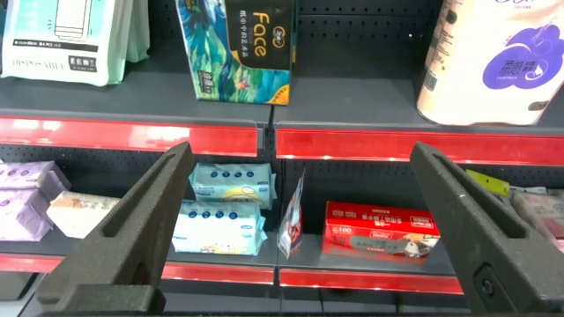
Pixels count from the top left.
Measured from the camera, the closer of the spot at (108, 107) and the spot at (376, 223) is the spot at (108, 107).
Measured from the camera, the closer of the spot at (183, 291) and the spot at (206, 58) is the spot at (206, 58).
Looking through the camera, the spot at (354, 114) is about 41 centimetres away.
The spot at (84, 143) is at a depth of 42 centimetres.
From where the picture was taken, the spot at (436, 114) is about 39 centimetres away.
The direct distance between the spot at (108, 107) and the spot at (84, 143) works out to 6 centimetres.
